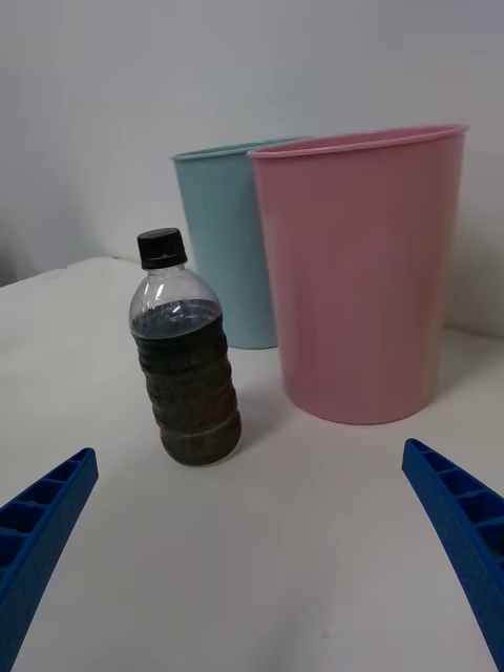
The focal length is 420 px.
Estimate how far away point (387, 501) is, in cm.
28.1
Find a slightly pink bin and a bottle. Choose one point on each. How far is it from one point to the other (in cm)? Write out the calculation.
Slightly pink bin: pixel (359, 255), depth ≈ 28.4 cm
Bottle: pixel (179, 334), depth ≈ 27.8 cm
Difference across the image ≈ 13.4 cm
Depth difference = 28.4 - 27.8 = 0.6 cm
Straight-line distance = √(difference across the image² + depth difference²) = √(13.4² + 0.6²) = 13.4 cm
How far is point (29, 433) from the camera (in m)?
0.406
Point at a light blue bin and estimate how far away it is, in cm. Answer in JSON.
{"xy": [219, 202], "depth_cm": 41.9}
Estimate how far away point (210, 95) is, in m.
0.589
